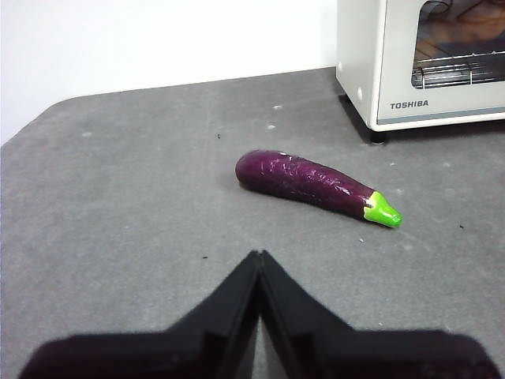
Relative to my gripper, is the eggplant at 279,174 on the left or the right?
right
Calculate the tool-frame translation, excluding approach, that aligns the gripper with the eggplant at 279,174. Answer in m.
right 0.020 m, down 0.036 m
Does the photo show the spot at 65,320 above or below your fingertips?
below
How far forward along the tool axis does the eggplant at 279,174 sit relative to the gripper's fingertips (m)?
0.226 m
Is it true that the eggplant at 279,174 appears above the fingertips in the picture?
yes
